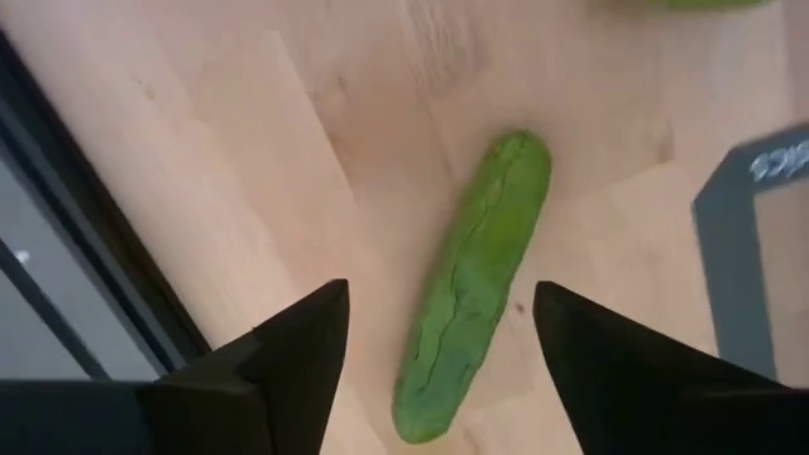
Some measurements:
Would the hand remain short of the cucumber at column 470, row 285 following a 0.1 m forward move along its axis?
no
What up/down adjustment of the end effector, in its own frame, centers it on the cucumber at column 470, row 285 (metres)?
down 0.024 m
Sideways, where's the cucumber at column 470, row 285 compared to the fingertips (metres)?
right 0.016 m
